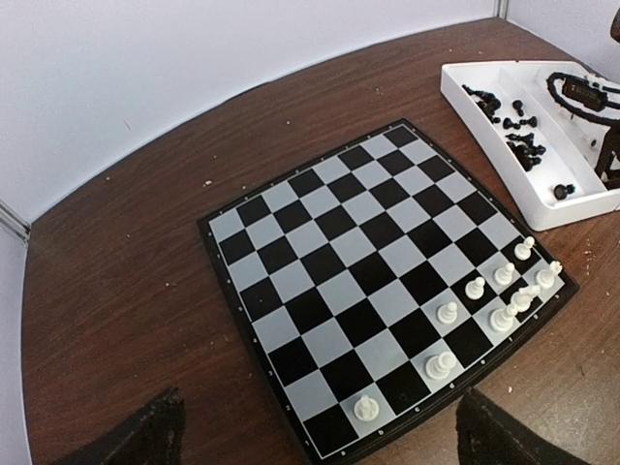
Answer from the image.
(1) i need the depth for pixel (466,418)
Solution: around 8.5 cm
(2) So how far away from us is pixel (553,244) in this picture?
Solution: around 27.5 cm
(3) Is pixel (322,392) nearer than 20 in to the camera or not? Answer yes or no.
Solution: yes
